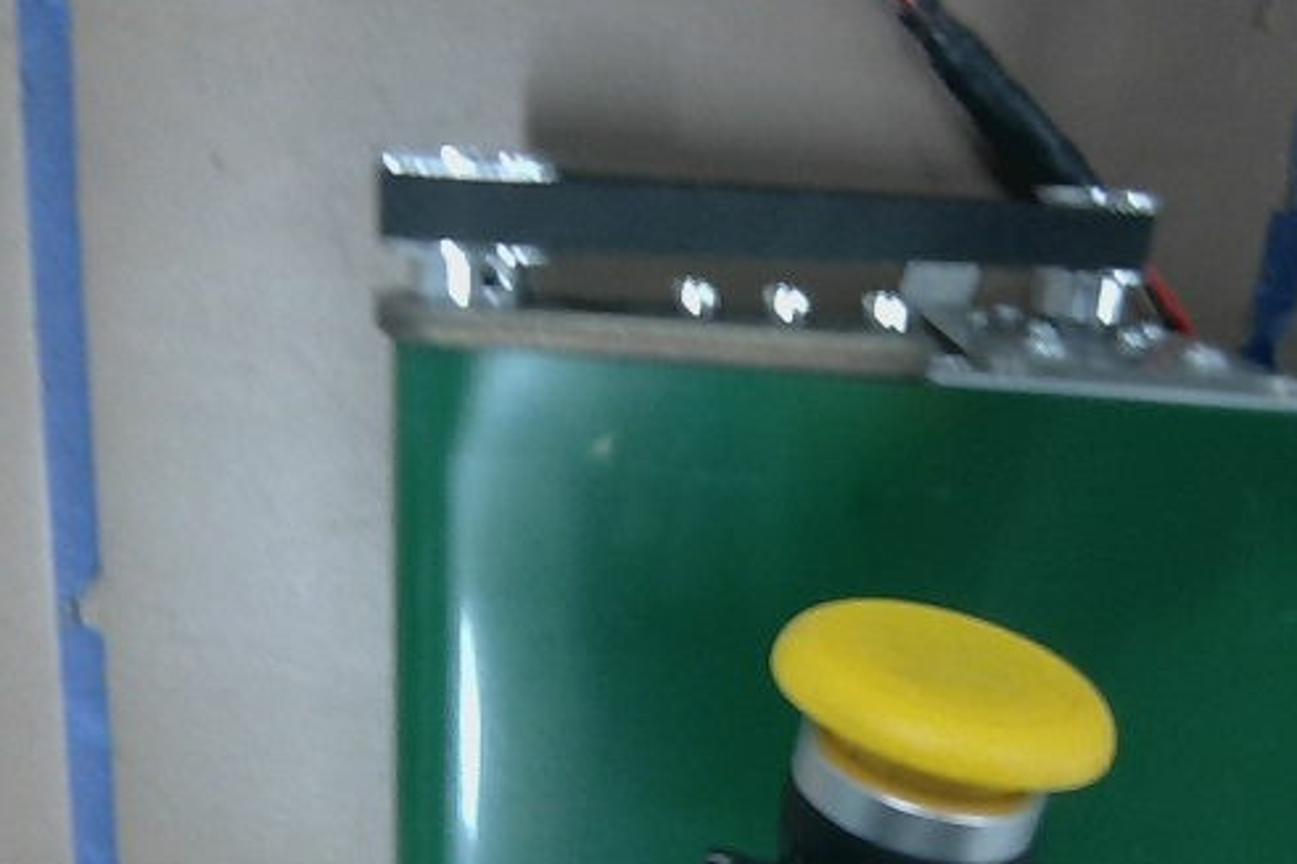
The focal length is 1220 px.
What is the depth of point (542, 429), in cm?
18.1
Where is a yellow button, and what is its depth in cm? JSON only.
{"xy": [954, 712], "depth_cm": 14.0}
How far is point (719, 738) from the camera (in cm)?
19.9
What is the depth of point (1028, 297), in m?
0.21
